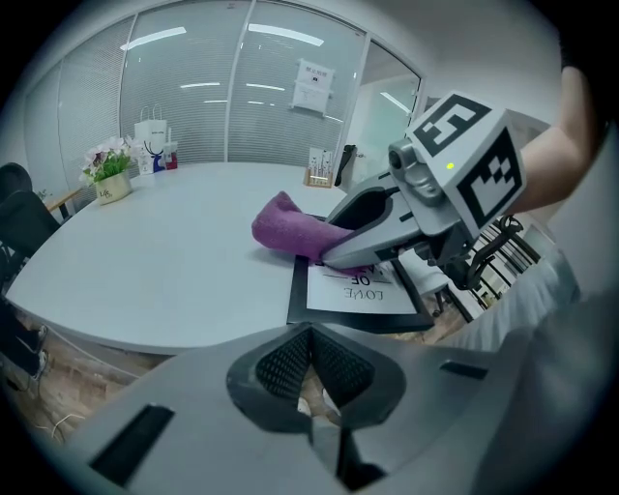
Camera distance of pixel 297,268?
161 mm
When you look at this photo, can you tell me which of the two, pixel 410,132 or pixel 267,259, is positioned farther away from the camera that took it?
pixel 267,259
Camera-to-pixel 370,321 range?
118 mm
